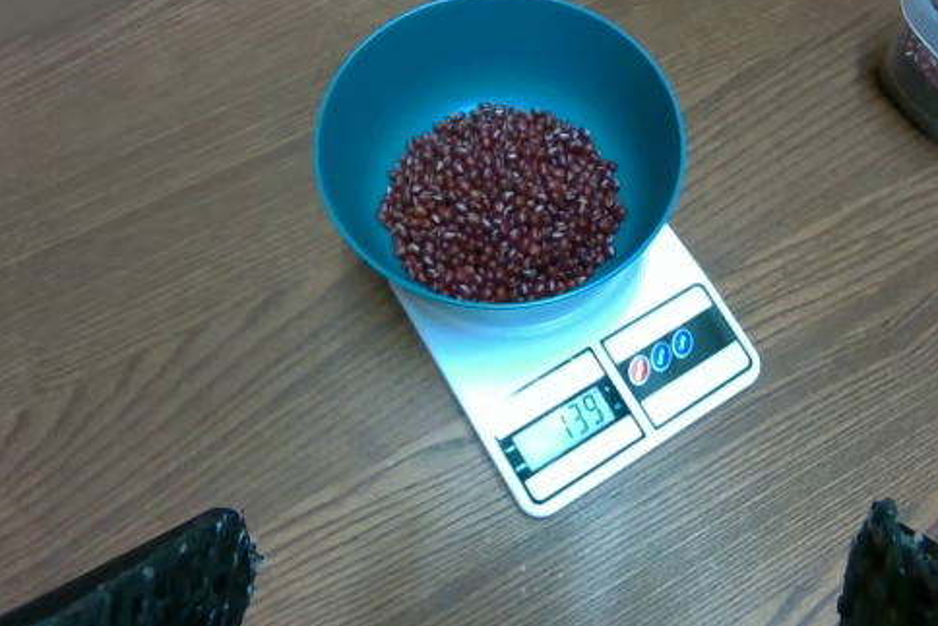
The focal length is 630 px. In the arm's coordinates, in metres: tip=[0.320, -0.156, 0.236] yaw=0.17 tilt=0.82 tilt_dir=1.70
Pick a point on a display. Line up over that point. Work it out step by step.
Display: pixel (584, 415)
Where the gripper would land: (535, 557)
Gap right in the picture ≈ 0.024 m
Gap up in the picture ≈ 0.070 m
Picture right, in the arm's axes = (cos(yaw), sin(yaw)) = (cos(0.17), sin(0.17)) = (0.986, 0.169)
Picture up, in the arm's axes = (-sin(yaw), cos(yaw)) = (-0.169, 0.986)
Move = gap right · picture right + gap up · picture up = 0.024 · (0.986, 0.169) + 0.070 · (-0.169, 0.986) = (0.012, 0.073) m
Target = tip + move = (0.320, -0.156) + (0.012, 0.073) = (0.332, -0.083) m
Length of the move = √(0.012² + 0.073²) = 0.074 m
Lined up before the move (within 0.02 m)? 0.074 ≥ 0.02, so no
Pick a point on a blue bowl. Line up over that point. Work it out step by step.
Blue bowl: pixel (520, 49)
Where the gripper would land: (535, 557)
Gap right in the picture ≈ -0.013 m
Gap up in the picture ≈ 0.253 m
Picture right, in the arm's axes = (cos(yaw), sin(yaw)) = (cos(0.17), sin(0.17)) = (0.986, 0.169)
Picture up, in the arm's axes = (-sin(yaw), cos(yaw)) = (-0.169, 0.986)
Move = gap right · picture right + gap up · picture up = -0.013 · (0.986, 0.169) + 0.253 · (-0.169, 0.986) = (-0.056, 0.247) m
Target = tip + move = (0.320, -0.156) + (-0.056, 0.247) = (0.264, 0.091) m
Length of the move = √((-0.056)² + 0.247²) = 0.253 m
Lined up before the move (within 0.02 m)? 0.253 ≥ 0.02, so no
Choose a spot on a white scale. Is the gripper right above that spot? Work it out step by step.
White scale: pixel (584, 376)
Where the gripper would land: (535, 557)
Gap right in the picture ≈ 0.023 m
Gap up in the picture ≈ 0.089 m
Picture right, in the arm's axes = (cos(yaw), sin(yaw)) = (cos(0.17), sin(0.17)) = (0.986, 0.169)
Picture up, in the arm's axes = (-sin(yaw), cos(yaw)) = (-0.169, 0.986)
Move = gap right · picture right + gap up · picture up = 0.023 · (0.986, 0.169) + 0.089 · (-0.169, 0.986) = (0.008, 0.092) m
Target = tip + move = (0.320, -0.156) + (0.008, 0.092) = (0.328, -0.064) m
Length of the move = √(0.008² + 0.092²) = 0.092 m
Lined up (within 0.02 m)? 0.092 ≥ 0.02, so no
